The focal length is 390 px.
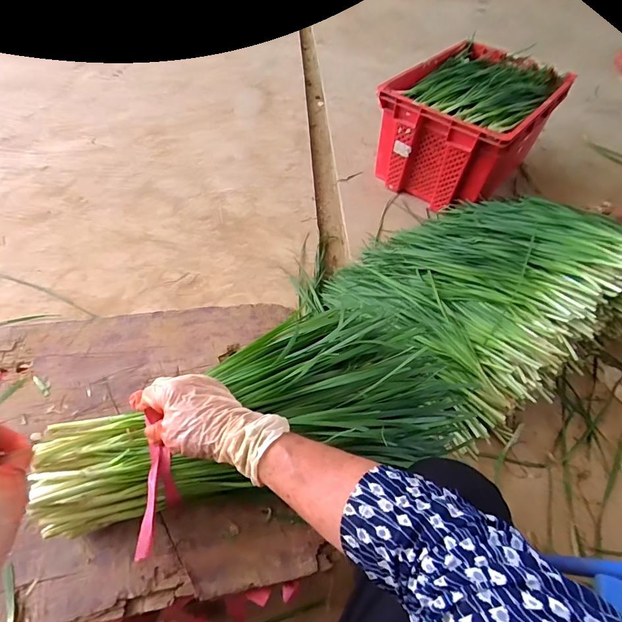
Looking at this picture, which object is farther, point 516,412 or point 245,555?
point 516,412

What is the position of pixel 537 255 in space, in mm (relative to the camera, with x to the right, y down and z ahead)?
(513, -125, 892)

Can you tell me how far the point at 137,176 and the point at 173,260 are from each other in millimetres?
422

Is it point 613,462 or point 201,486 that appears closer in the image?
point 201,486

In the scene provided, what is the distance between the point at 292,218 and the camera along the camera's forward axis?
1.318 m

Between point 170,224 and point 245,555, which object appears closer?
point 245,555

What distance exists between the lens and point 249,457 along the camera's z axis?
1.191ft

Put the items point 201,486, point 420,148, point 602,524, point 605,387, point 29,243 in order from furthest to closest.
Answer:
point 420,148
point 29,243
point 605,387
point 602,524
point 201,486

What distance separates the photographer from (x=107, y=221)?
1.209 metres

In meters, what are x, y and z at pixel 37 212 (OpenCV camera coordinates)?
(-0.842, -0.303, 1.211)

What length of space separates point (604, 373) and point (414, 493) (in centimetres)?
93.8

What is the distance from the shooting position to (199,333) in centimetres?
63.5

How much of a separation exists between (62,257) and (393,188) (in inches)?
42.81

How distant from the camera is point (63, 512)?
15.40 inches

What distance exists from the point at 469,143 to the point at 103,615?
126.4 cm

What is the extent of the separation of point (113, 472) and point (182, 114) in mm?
1635

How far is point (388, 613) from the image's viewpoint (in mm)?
330

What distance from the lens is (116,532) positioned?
455 mm

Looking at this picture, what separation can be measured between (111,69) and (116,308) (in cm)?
147.7

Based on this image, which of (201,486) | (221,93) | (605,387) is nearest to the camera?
(201,486)

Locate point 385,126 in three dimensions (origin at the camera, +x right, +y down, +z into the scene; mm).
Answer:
(243, -606, 1291)

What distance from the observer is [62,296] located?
1.024m

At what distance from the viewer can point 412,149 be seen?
4.235 ft
